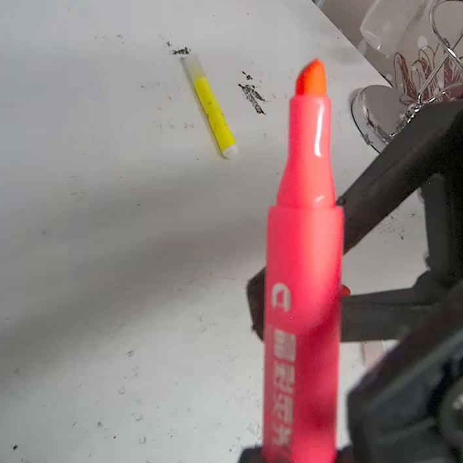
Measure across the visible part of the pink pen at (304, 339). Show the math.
Actual size ~ 1.4 cm
Opposite edges: (264, 338), (339, 340)
Size in the image = sqrt((339 - 264)**2 + (340 - 338)**2) = 75 px
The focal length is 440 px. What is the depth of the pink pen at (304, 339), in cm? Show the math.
Distance from the camera = focal length * actual size / size in the image = 440 * 1.4 / 75 = 8.2 cm
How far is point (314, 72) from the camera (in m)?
0.089
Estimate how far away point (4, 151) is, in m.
0.319
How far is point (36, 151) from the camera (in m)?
0.331
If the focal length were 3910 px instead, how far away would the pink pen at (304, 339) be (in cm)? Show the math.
Distance from the camera = focal length * actual size / size in the image = 3910 * 1.4 / 75 = 73.0 cm
